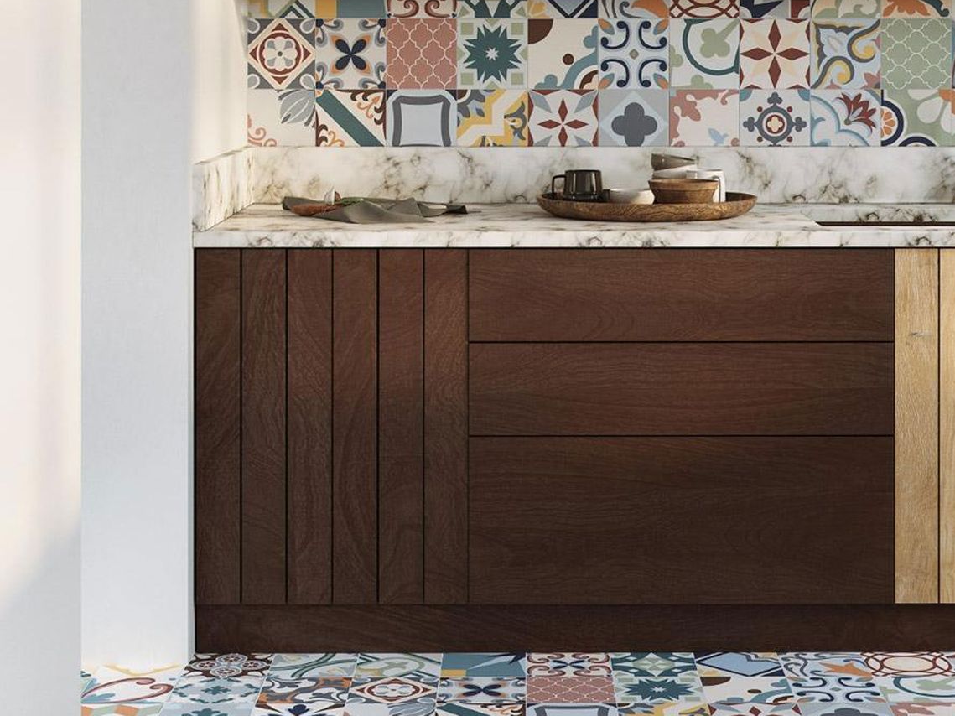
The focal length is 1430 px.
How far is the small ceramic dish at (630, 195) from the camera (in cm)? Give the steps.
Edges: (605, 196), (654, 196)
Actual span ≈ 10.7 cm
Span in the image = 654 - 605 = 49 px
Distance = focal length · actual span / span in the image = 1430 · 10.7 / 49 = 312.3 cm
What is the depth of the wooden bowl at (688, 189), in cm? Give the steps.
Edges: (651, 191), (717, 191)
Actual span ≈ 14.6 cm
Span in the image = 717 - 651 = 66 px
Distance = focal length · actual span / span in the image = 1430 · 14.6 / 66 = 316.3 cm
